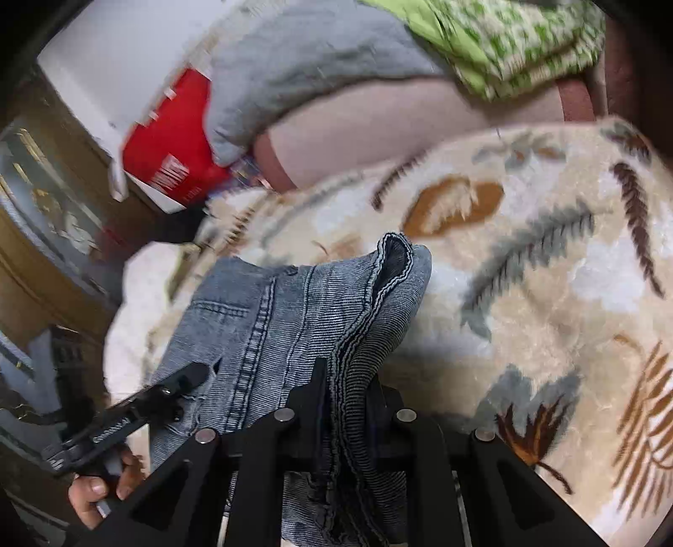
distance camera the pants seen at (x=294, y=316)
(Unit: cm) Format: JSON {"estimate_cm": 18.9}
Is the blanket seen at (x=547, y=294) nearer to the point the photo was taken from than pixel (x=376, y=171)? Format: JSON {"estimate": true}
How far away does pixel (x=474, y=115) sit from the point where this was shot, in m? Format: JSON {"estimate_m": 0.330}
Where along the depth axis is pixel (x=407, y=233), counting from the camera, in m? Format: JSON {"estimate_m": 0.290}
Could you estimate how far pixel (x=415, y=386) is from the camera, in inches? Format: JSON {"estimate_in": 7.3}
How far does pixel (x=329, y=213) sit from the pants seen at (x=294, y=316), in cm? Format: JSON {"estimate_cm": 26.2}
